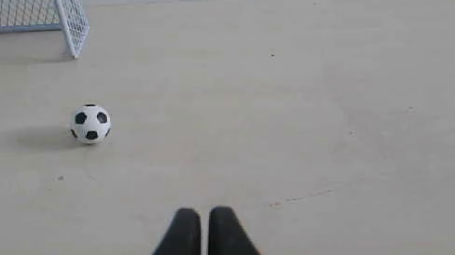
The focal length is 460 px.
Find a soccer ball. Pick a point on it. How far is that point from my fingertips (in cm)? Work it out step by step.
Where the fingertips would meet: pixel (205, 239), depth ≈ 12.0 cm
Soccer ball: pixel (91, 123), depth ≈ 40.0 cm
Forward = object depth - fingertip depth = 40.0 - 12.0 = 28.0 cm
Right of the fingertips ≈ -10.0 cm
Down from the fingertips ≈ -2.7 cm
Distance = √(forward² + right² + down²) = √(28.0² + (-10.0)² + (-2.7)²) = 29.9 cm
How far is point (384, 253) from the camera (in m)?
0.308
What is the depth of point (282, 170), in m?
0.377
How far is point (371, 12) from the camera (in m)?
0.597
